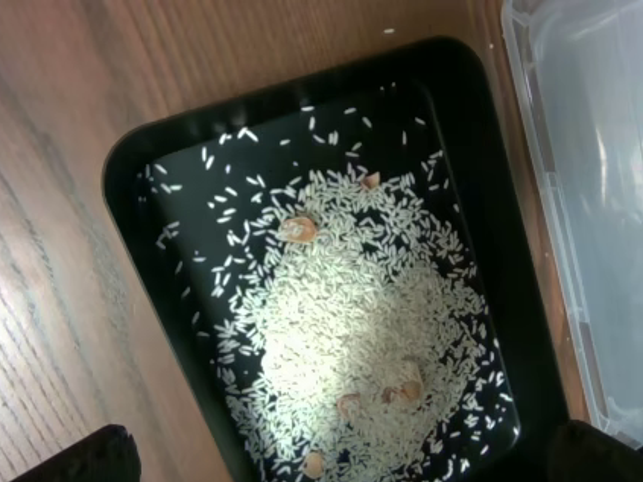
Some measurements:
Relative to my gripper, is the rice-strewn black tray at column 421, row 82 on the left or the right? right
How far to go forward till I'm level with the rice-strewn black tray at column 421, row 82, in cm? 22 centimetres
